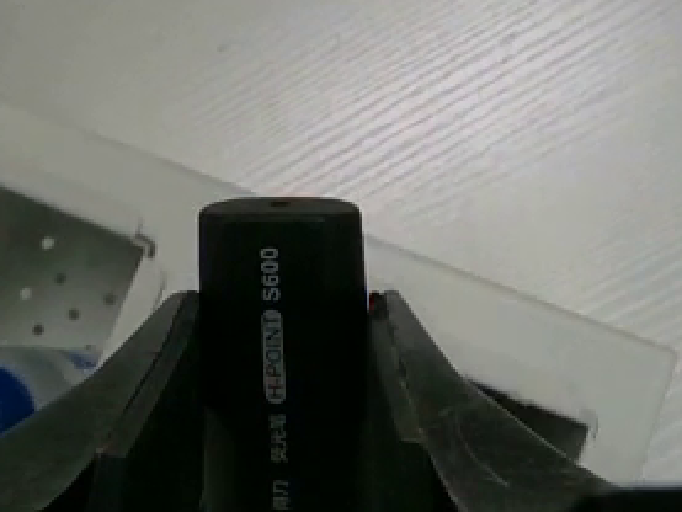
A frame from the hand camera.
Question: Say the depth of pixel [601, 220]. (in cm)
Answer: 31.5 cm

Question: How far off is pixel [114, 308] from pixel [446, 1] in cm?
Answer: 15.0 cm

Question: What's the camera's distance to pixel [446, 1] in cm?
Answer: 32.7 cm

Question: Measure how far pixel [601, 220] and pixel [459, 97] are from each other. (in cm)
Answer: 6.1 cm

